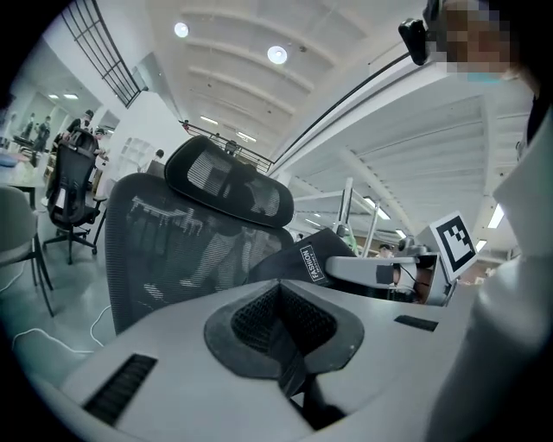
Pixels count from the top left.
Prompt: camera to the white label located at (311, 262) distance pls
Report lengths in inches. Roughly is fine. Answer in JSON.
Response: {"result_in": 6}

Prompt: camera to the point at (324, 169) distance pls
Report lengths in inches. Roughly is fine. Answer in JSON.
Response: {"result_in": 109}

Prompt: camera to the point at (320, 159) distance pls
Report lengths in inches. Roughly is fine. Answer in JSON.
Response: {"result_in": 88}

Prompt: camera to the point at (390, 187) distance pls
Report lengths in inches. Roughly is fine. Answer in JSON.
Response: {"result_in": 90}

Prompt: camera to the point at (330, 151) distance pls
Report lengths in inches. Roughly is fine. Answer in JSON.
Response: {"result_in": 73}

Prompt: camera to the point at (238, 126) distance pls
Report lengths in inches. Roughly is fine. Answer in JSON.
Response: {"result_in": 243}

